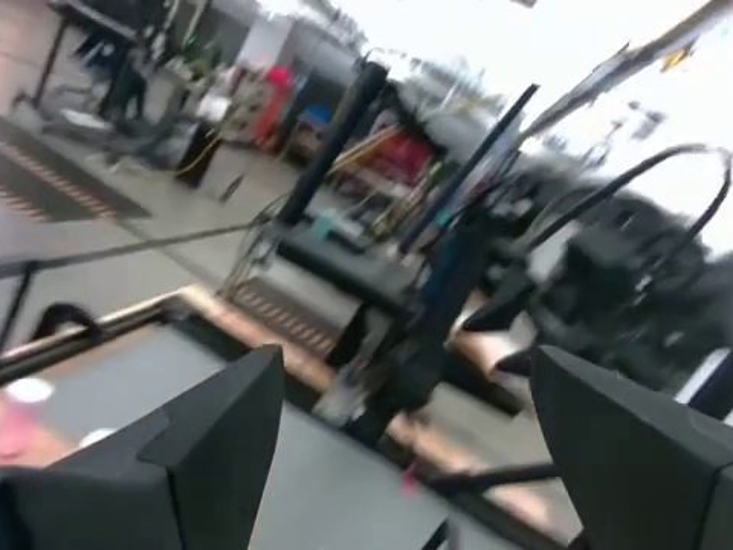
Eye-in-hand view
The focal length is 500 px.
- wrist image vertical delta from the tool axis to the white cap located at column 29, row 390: down by 15.6 cm
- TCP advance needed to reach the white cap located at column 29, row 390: 23.3 cm
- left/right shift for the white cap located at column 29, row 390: left by 27.3 cm
